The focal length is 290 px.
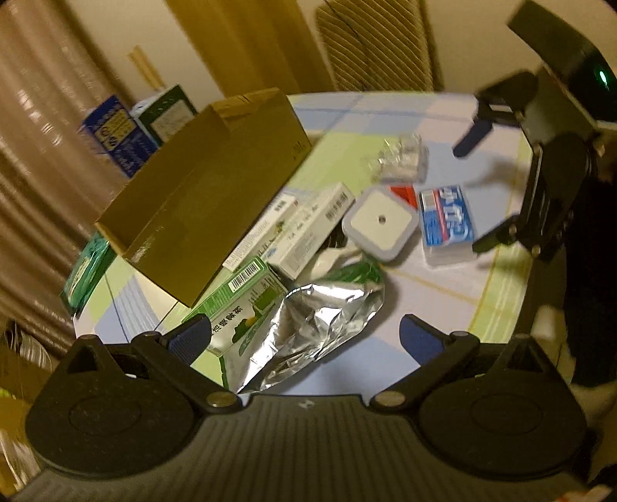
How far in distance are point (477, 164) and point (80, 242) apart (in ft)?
5.357

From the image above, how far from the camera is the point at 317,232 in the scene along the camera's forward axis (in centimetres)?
32.0

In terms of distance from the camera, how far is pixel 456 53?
2.388 feet

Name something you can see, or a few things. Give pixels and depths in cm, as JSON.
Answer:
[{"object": "wicker chair", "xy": [378, 46], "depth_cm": 77.9}, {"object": "open cardboard box", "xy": [208, 201], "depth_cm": 36.7}, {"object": "crumpled silver foil bag", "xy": [319, 324], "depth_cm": 25.5}, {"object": "green box", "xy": [239, 304], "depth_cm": 29.6}]

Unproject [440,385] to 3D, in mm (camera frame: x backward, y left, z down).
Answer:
(-65, -36, 38)

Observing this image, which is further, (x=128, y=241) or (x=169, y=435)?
(x=128, y=241)

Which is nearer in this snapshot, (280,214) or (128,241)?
(280,214)

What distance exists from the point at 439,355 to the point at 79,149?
1619 millimetres

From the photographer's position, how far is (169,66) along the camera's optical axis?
74.8cm

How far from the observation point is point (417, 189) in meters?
0.337

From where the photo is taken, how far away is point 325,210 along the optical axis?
1.070ft

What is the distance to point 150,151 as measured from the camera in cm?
54.7

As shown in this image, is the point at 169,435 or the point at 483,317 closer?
the point at 169,435

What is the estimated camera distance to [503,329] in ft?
0.659

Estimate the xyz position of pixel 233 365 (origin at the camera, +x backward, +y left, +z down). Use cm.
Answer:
(-24.9, 6.9, 11.3)

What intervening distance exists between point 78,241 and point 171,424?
62.83 inches

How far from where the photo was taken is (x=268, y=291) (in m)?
0.308

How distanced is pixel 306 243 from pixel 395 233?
9.5 cm
